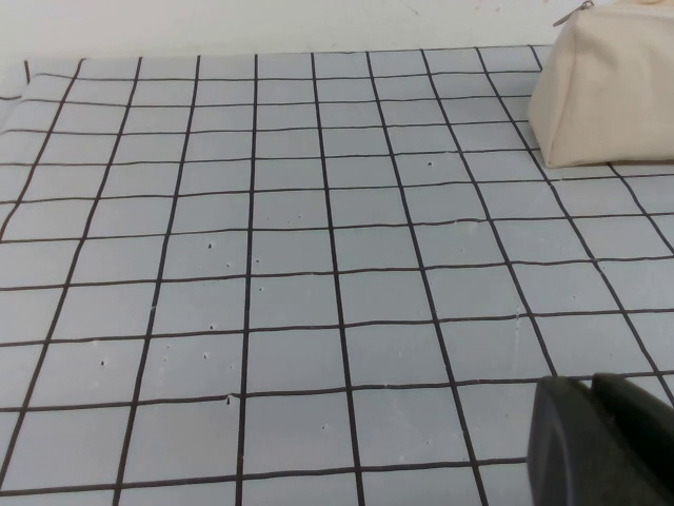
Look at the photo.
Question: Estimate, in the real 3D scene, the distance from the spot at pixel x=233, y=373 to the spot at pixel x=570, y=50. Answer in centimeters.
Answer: Just about 33.6 centimeters.

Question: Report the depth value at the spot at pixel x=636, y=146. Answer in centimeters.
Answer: Its depth is about 50.8 centimeters.

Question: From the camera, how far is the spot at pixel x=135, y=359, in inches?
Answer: Depth: 14.8 inches.

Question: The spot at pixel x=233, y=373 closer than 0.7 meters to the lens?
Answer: yes

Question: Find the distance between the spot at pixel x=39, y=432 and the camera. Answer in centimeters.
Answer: I'd estimate 34.1 centimeters.

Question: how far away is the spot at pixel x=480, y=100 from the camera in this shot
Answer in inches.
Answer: It's 23.8 inches away.

